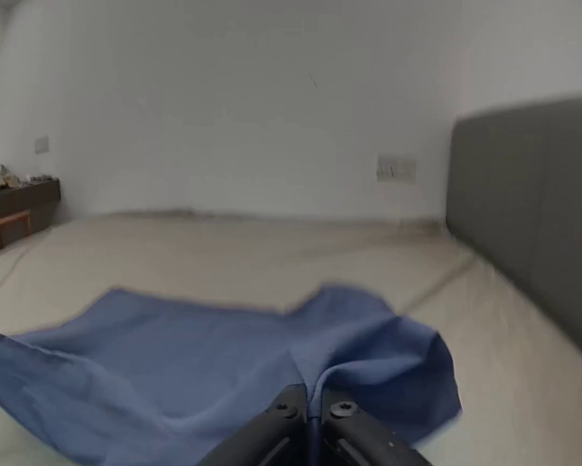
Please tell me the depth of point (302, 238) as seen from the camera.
1.10 meters.
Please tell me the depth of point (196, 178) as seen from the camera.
1.49 meters.
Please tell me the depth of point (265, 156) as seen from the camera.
1.41 meters.
